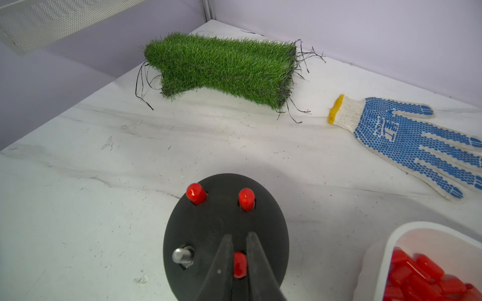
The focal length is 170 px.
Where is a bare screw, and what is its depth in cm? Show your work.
Position in the image: (183, 254)
Edge pixels: (172, 260), (193, 255)
Size in the image = sqrt((193 - 172)**2 + (260 - 255)**2) = 22 px
Actual size ~ 1.3 cm
Depth = focal length * actual size / size in the image = 170 * 1.3 / 22 = 10.0 cm
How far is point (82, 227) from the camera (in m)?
0.247
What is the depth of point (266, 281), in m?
0.062
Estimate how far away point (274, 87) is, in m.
0.300
